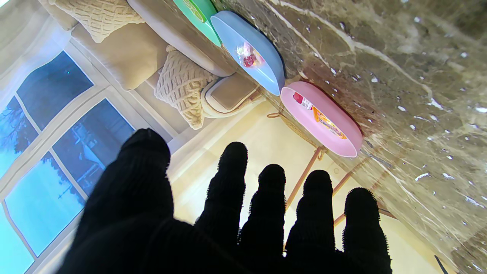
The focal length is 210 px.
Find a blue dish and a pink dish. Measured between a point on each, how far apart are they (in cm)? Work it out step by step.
Blue dish: pixel (236, 31), depth ≈ 25.0 cm
Pink dish: pixel (339, 119), depth ≈ 23.8 cm
Offset in the image plane ≈ 15.9 cm
Depth offset = 25.0 - 23.8 = 1.2 cm
Total distance = √(offset in the image plane² + depth offset²) = √(15.9² + 1.2²) = 15.9 cm
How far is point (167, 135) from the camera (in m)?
0.581
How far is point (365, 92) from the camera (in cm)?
18.1
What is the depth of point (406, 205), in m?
0.351
